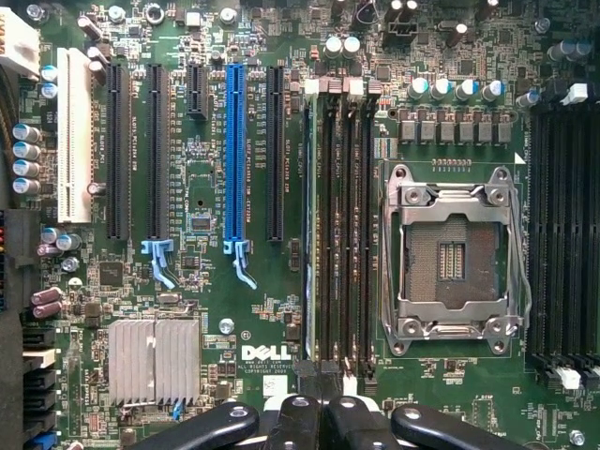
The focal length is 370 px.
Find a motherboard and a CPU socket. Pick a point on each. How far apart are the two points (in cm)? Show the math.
Motherboard: pixel (267, 199), depth ≈ 19.3 cm
CPU socket: pixel (453, 266), depth ≈ 20.0 cm
Gap across the image ≈ 10.6 cm
Depth gap = 20.0 - 19.3 = 0.7 cm
Distance = √(gap across the image² + depth gap²) = √(10.6² + 0.7²) = 10.6 cm
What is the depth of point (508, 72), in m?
0.20
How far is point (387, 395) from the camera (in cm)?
20.1
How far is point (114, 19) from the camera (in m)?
0.19
